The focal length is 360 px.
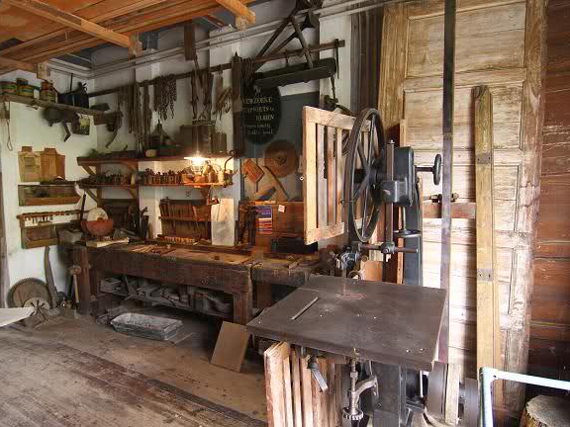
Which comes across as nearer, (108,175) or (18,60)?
(18,60)

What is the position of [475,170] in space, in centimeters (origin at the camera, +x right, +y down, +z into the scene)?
(127, -29, 243)

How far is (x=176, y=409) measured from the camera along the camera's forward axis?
2414mm

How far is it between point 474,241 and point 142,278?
127 inches

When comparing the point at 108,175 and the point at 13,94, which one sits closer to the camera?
the point at 13,94

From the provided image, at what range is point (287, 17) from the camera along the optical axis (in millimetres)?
3066

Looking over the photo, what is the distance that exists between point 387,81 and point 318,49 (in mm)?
752

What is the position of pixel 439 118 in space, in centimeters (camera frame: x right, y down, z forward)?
(108, -67, 254)

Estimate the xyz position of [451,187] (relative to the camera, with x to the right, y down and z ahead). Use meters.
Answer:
(1.06, -0.17, 2.31)

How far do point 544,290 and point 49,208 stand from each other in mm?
4977

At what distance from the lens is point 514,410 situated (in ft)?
7.86

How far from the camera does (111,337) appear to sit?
11.5ft

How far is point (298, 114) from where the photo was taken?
327 centimetres

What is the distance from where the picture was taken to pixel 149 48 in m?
3.97

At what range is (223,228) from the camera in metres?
3.69

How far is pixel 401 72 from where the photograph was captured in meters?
2.60

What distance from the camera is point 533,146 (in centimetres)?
230

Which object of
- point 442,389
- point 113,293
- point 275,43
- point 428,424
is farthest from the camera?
point 113,293

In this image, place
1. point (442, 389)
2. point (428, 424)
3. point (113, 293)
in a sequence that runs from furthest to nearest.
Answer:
point (113, 293)
point (428, 424)
point (442, 389)

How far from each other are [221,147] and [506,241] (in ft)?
8.37

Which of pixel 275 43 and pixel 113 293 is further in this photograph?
pixel 113 293

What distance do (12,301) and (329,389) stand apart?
12.4 ft

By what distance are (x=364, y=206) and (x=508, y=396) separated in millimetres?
1935
